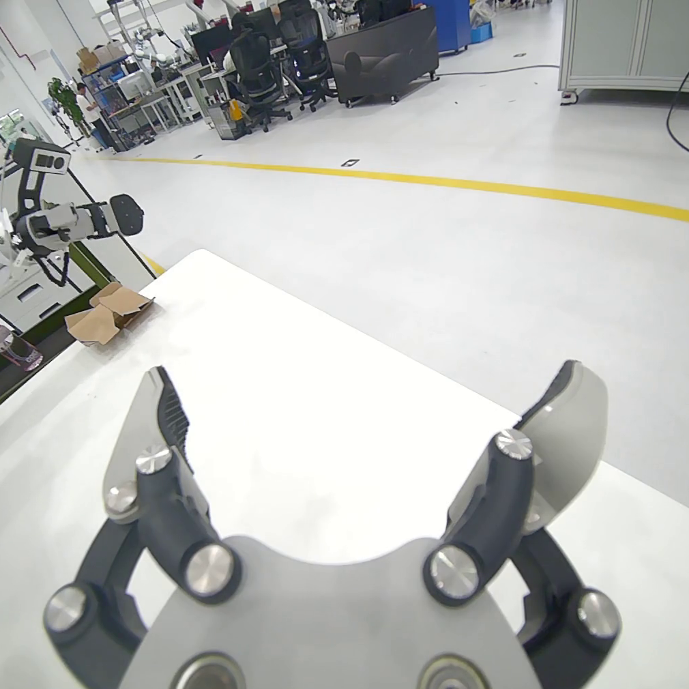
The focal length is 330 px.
How wide does the cardboard at column 116, row 306 measure?
Approx. 13.1 centimetres

